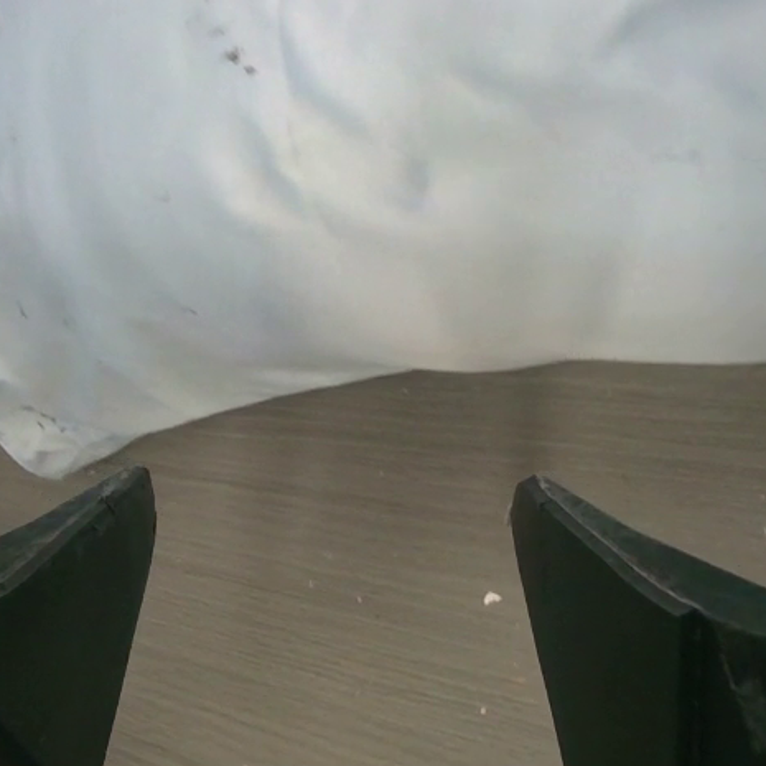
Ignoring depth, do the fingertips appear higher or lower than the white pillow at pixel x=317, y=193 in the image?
In the image, the fingertips appear lower than the white pillow at pixel x=317, y=193.
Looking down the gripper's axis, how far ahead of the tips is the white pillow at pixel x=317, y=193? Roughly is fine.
I'd say 6 inches.
